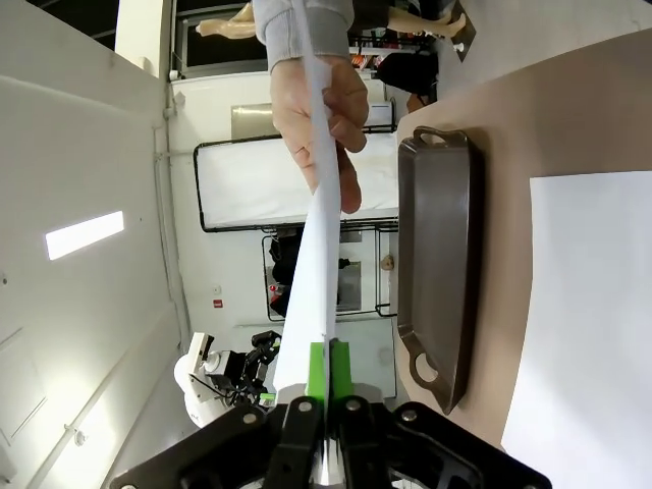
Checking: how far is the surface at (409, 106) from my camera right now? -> 321.5 cm
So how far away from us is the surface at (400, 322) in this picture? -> 72.0 cm
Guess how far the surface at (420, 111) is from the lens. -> 58.1 cm
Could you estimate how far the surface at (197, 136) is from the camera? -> 393.8 cm
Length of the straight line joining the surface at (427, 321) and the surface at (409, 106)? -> 305.0 cm
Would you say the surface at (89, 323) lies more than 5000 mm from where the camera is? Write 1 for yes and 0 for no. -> 0
